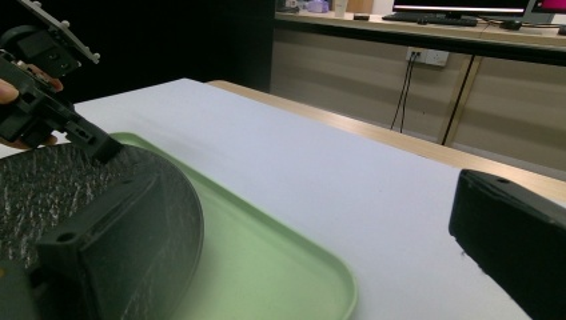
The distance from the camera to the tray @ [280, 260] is 0.232 m.
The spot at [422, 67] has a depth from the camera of 1.238 m.
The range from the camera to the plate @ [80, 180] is 0.264 m.
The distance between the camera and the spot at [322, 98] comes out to 1.584 m.
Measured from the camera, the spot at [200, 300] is 0.202 m away.
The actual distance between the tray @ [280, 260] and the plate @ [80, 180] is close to 0.197 m.
